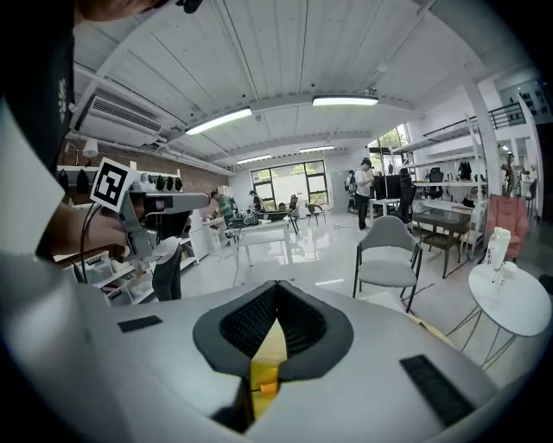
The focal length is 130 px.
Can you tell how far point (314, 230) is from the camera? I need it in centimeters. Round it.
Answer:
366 cm, roughly.
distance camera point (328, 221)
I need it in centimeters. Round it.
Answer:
Close to 435 cm.
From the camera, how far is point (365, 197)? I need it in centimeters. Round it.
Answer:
It's roughly 255 cm from the lens.
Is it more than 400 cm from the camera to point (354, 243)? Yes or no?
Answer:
No
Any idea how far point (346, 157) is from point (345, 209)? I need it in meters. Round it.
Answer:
My estimate is 2.11 m.
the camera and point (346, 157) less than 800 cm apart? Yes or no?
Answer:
Yes
